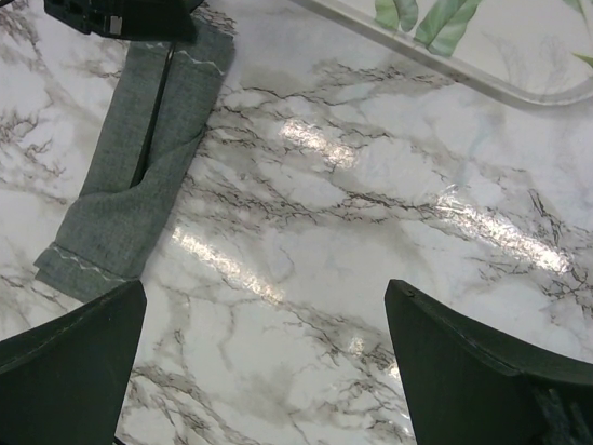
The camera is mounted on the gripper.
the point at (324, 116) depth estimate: 33.3 centimetres
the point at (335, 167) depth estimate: 33.1 centimetres
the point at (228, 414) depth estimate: 35.7 centimetres
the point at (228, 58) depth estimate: 35.0 centimetres
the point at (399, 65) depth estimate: 31.8 centimetres
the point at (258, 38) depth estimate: 34.5 centimetres
